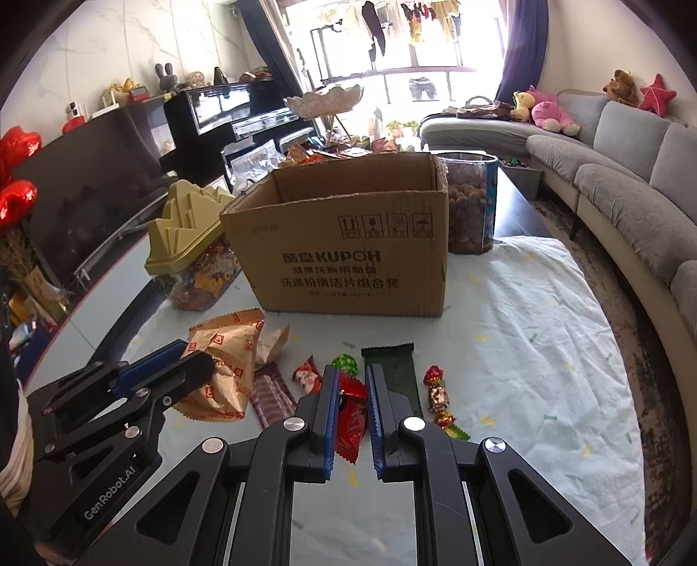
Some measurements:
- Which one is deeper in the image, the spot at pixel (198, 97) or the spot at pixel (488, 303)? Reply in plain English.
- Of the spot at pixel (488, 303) and the spot at pixel (198, 97), the one farther from the camera is the spot at pixel (198, 97).
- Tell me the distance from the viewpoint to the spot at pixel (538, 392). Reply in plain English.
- The camera is separated from the spot at pixel (538, 392) by 197 millimetres.
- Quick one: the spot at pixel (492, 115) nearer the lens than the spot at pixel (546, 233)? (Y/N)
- N.
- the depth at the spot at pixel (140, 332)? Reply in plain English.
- The range from the camera to the spot at pixel (140, 332) is 367 millimetres.
